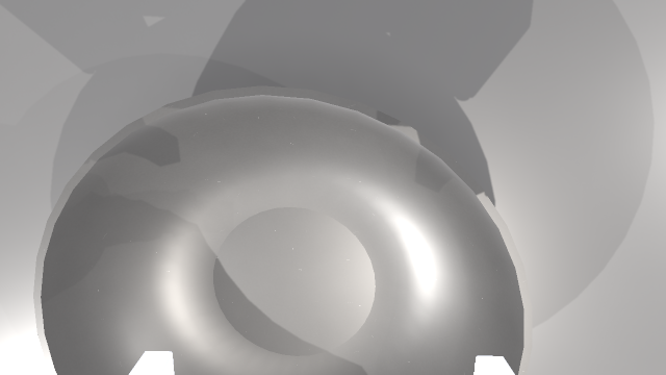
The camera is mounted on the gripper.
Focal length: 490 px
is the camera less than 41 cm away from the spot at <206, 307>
yes
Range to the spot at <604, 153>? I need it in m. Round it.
0.21 m
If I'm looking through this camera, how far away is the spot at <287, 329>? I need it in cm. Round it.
24 cm
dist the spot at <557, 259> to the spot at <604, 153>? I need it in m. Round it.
0.05 m
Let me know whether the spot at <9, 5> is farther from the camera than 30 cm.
no
